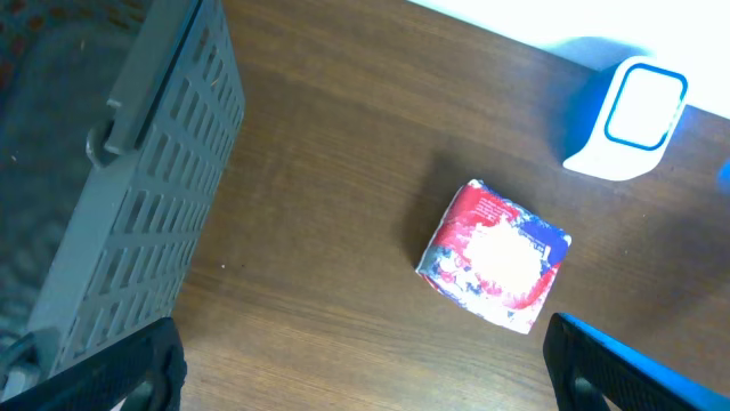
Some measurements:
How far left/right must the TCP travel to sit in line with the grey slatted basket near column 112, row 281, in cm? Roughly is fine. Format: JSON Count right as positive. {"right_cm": -14}
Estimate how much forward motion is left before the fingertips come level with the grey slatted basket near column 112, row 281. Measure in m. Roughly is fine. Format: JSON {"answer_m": 0.10}
